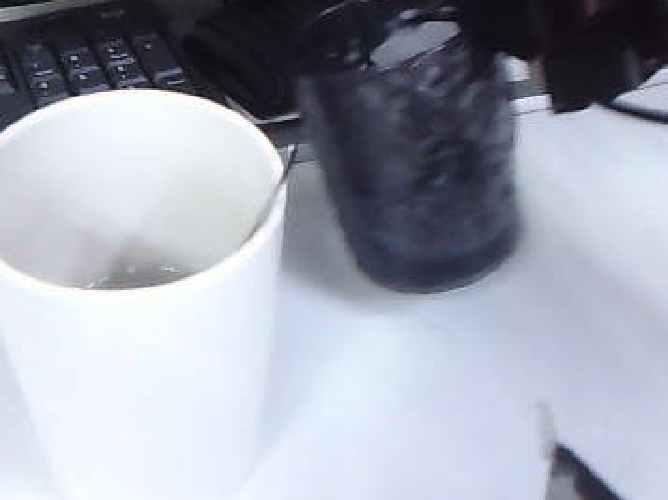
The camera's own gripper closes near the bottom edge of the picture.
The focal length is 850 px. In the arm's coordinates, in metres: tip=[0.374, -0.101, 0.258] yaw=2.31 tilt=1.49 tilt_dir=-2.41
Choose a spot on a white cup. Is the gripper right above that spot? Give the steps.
White cup: at (141, 381)
Where the gripper would land: below the picture
Gap right in the picture ≈ -0.030 m
Gap up in the picture ≈ 0.087 m
Picture right, in the arm's axes = (cos(yaw), sin(yaw)) = (cos(2.31), sin(2.31)) = (-0.674, 0.739)
Picture up, in the arm's axes = (-sin(yaw), cos(yaw)) = (-0.739, -0.674)
Move = gap right × picture right + gap up × picture up = -0.030 × (-0.674, 0.739) + 0.087 × (-0.739, -0.674) = (-0.044, -0.081) m
Goal = tip + move = (0.374, -0.101) + (-0.044, -0.081) = (0.330, -0.182) m
Length of the move = √((-0.044)² + (-0.081)²) = 0.092 m
Lined up (within 0.02 m)? 0.092 ≥ 0.02, so no
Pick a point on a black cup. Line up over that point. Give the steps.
Black cup: at (403, 100)
Where the gripper would land: below the picture
Gap right in the picture ≈ 0.044 m
Gap up in the picture ≈ 0.185 m
Picture right, in the arm's axes = (cos(yaw), sin(yaw)) = (cos(2.31), sin(2.31)) = (-0.674, 0.739)
Picture up, in the arm's axes = (-sin(yaw), cos(yaw)) = (-0.739, -0.674)
Move = gap right × picture right + gap up × picture up = 0.044 × (-0.674, 0.739) + 0.185 × (-0.739, -0.674) = (-0.166, -0.092) m
Goal = tip + move = (0.374, -0.101) + (-0.166, -0.092) = (0.208, -0.193) m
Length of the move = √((-0.166)² + (-0.092)²) = 0.190 m
Lined up to begin with (within 0.02 m)? 0.190 ≥ 0.02, so no
